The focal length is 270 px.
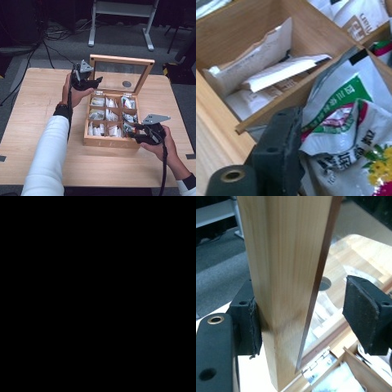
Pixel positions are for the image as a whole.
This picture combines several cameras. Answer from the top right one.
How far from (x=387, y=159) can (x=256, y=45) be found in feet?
0.330

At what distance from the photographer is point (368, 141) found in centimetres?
11.7

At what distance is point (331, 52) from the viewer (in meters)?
0.156

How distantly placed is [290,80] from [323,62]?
2.7cm

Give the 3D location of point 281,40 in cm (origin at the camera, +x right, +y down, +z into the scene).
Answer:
(-0.8, -3.8, 18.1)

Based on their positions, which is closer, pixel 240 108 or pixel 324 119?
pixel 324 119

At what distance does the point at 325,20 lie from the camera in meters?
0.145

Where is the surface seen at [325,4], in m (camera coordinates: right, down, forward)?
(0.020, -0.058, 0.169)

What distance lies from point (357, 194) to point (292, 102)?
49 millimetres

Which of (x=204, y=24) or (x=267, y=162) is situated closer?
(x=267, y=162)

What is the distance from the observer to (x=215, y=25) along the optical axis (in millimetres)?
160

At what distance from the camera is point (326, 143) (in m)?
0.118

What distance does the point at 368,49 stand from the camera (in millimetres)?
138

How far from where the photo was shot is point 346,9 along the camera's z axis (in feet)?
0.547

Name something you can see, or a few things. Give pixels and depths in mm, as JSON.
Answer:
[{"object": "tea sachet", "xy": [361, 158], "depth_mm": 116}]

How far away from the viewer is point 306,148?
0.118m

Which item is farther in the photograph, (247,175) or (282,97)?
(282,97)
